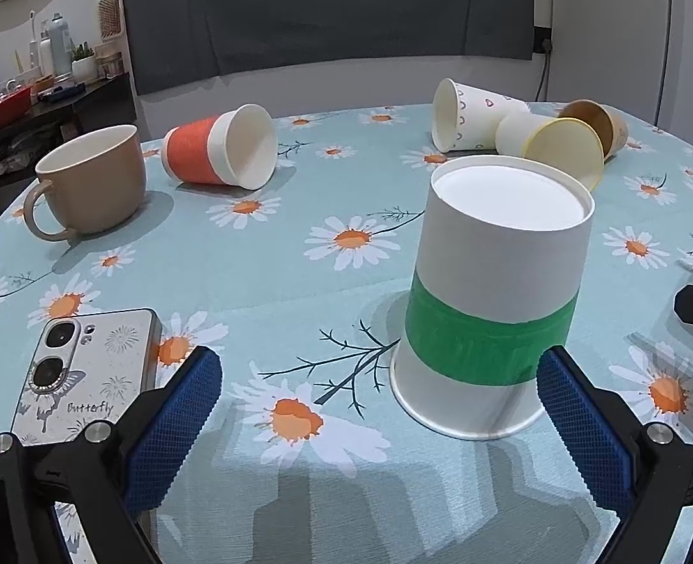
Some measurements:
distance from camera to pixel (407,343) = 14.9 centimeters.
distance from camera to pixel (678,142) = 42.6 centimeters.
viewer distance to pixel (561,397) = 9.1 centimeters.
pixel (590,91) distance to camera = 86.7 centimeters.
